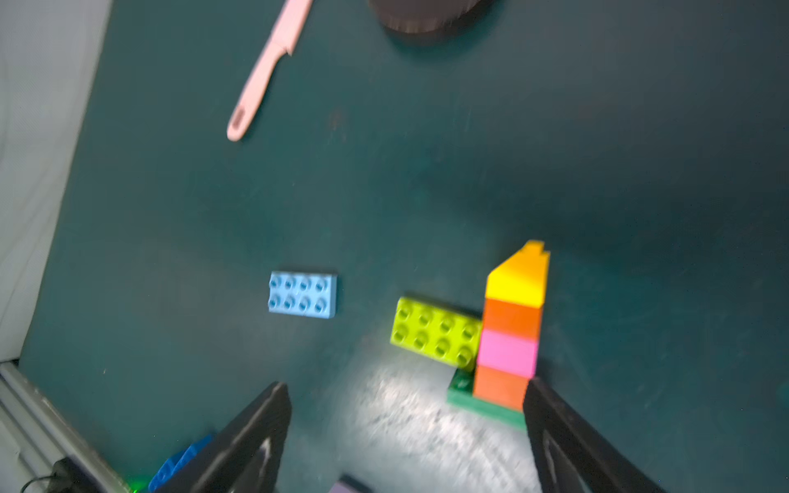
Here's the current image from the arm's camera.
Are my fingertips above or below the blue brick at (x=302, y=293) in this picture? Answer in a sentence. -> In the picture, the fingertips are below the blue brick at (x=302, y=293).
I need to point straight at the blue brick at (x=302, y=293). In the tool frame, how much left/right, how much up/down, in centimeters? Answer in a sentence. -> You'd move 8.7 cm to the left and 5.8 cm down.
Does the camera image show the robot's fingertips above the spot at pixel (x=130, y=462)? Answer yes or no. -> Yes.
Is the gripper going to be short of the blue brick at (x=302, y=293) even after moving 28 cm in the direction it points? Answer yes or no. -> no
